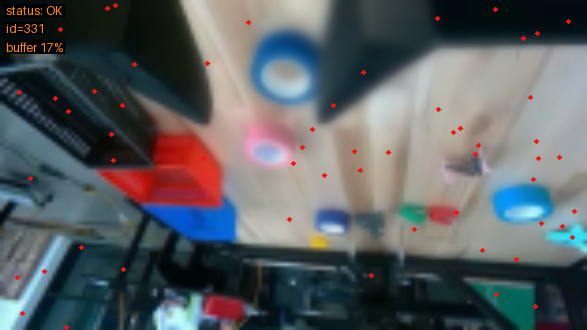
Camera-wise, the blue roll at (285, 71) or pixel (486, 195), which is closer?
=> That would be the blue roll at (285, 71).
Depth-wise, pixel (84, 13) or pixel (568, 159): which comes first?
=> Pixel (84, 13) is closer to the camera.
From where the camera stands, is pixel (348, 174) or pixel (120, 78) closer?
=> Pixel (120, 78), by the look of it.
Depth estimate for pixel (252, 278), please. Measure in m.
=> About 3.187m from the camera.
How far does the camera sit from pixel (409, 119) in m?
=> About 0.313m from the camera.
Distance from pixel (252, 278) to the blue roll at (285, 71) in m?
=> ~3.211m
